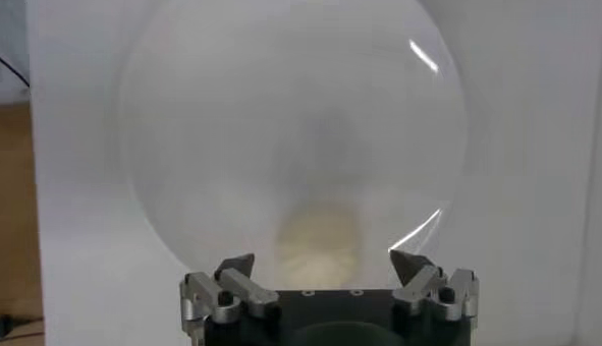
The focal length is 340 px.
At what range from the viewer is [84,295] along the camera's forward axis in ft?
0.950

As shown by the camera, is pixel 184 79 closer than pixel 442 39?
Yes

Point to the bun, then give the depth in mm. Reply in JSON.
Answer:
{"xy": [319, 238], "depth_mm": 324}

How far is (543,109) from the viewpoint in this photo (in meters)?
0.371

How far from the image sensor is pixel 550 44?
0.368 m

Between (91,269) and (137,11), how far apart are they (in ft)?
0.729

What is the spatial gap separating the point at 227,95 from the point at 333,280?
0.202 metres

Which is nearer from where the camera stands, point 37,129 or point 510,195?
point 37,129

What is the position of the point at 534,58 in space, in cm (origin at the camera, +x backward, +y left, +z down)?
(-36.5, -25.8, -12.7)

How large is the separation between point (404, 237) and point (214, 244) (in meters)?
0.190

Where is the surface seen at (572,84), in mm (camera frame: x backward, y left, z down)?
(-377, -313, -101)

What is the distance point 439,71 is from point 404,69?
36 mm

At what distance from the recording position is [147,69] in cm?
27.5

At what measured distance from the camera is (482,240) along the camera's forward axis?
0.366m

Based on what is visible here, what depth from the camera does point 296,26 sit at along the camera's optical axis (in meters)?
0.305

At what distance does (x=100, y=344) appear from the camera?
295mm

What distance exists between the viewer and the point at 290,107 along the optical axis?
1.023 ft
